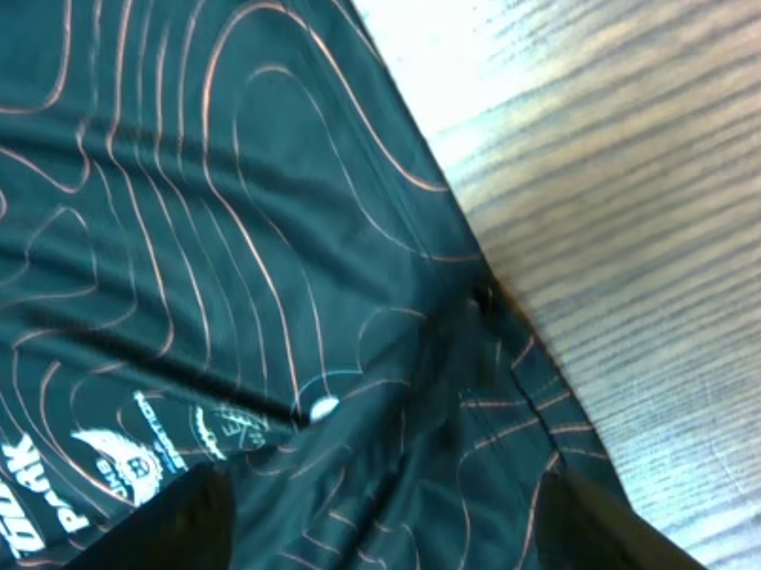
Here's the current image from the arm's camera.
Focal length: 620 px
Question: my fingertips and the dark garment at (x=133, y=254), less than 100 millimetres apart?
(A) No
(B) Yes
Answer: A

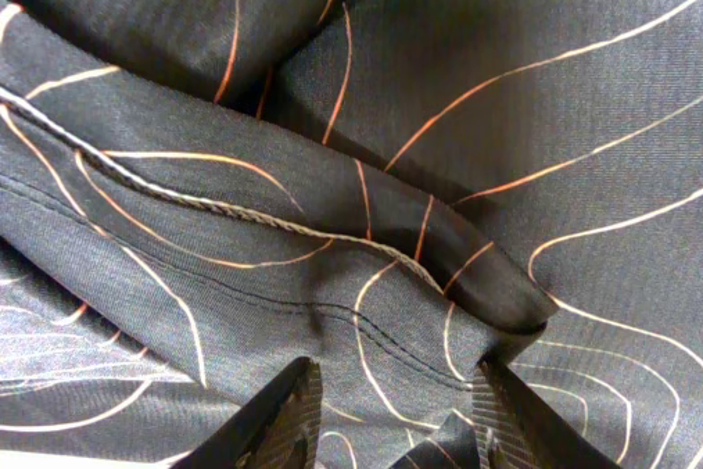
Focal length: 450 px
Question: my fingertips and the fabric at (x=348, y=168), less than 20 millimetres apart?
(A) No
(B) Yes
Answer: A

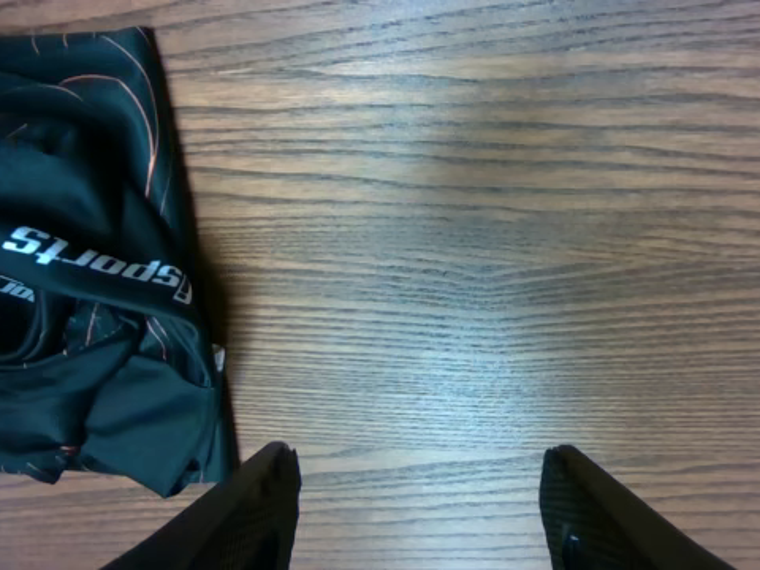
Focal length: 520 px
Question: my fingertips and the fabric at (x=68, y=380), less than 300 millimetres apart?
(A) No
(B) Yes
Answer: B

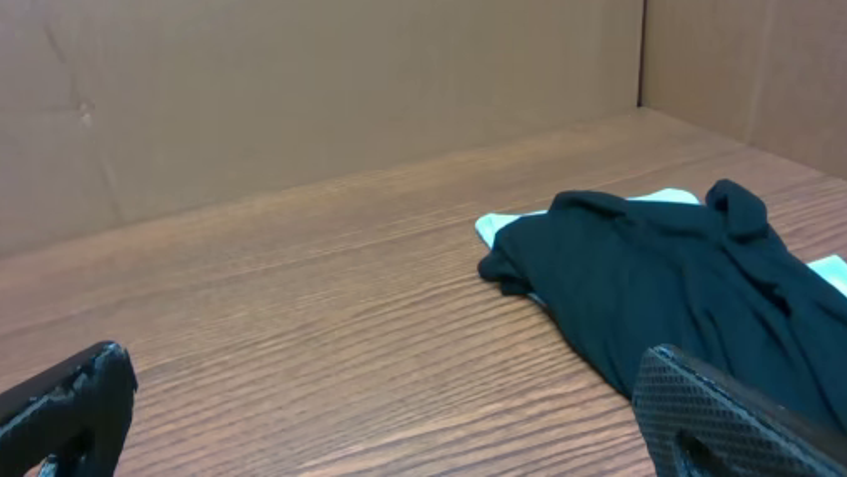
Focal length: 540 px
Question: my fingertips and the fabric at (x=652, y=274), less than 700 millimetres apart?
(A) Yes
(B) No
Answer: A

